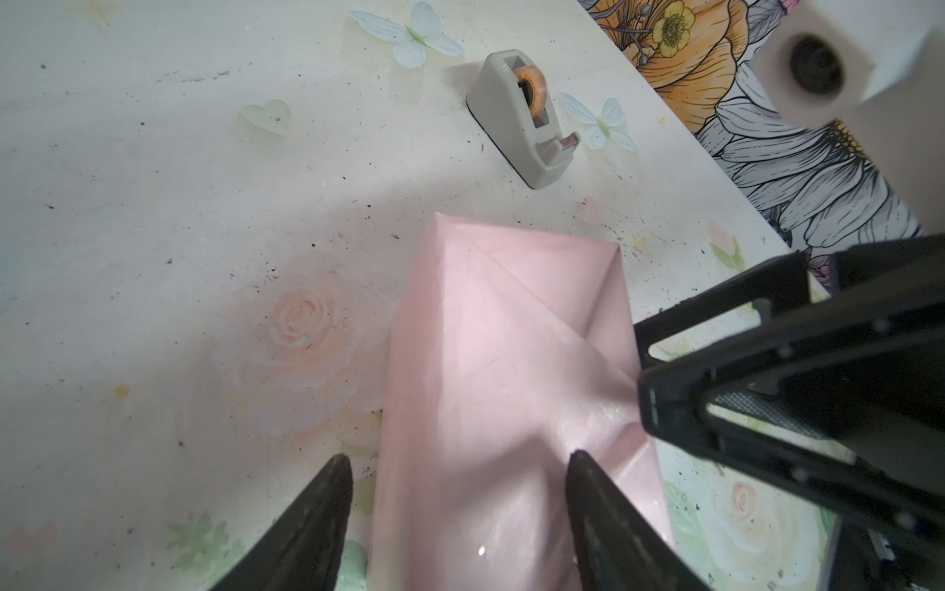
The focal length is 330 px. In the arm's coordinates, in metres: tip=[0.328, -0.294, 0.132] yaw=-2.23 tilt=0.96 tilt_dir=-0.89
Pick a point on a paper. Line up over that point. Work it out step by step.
Paper: pixel (501, 333)
Where the gripper would land: (457, 476)
Gap right in the picture ≈ 0.012 m
Gap up in the picture ≈ 0.038 m
Picture right, in the arm's axes = (cos(yaw), sin(yaw)) = (cos(-2.23), sin(-2.23)) = (-0.612, -0.790)
Picture up, in the arm's axes = (-sin(yaw), cos(yaw)) = (0.790, -0.612)
Move = gap right * picture right + gap up * picture up = 0.012 * (-0.612, -0.790) + 0.038 * (0.790, -0.612) = (0.023, -0.033) m
New position = tip + move = (0.328, -0.294) + (0.023, -0.033) = (0.351, -0.327) m
Distance to move = sqrt(0.023^2 + (-0.033)^2) = 0.040 m
Lined up already (within 0.02 m)? 0.040 >= 0.02, so no
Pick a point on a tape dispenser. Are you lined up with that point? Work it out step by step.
Tape dispenser: pixel (527, 117)
Where the gripper would land: (457, 476)
Gap right in the picture ≈ 0.095 m
Gap up in the picture ≈ 0.268 m
Picture right, in the arm's axes = (cos(yaw), sin(yaw)) = (cos(-2.23), sin(-2.23)) = (-0.612, -0.790)
Picture up, in the arm's axes = (-sin(yaw), cos(yaw)) = (0.790, -0.612)
Move = gap right * picture right + gap up * picture up = 0.095 * (-0.612, -0.790) + 0.268 * (0.790, -0.612) = (0.154, -0.239) m
New position = tip + move = (0.328, -0.294) + (0.154, -0.239) = (0.482, -0.533) m
Distance to move = sqrt(0.154^2 + (-0.239)^2) = 0.284 m
Lined up (within 0.02 m)? 0.284 >= 0.02, so no
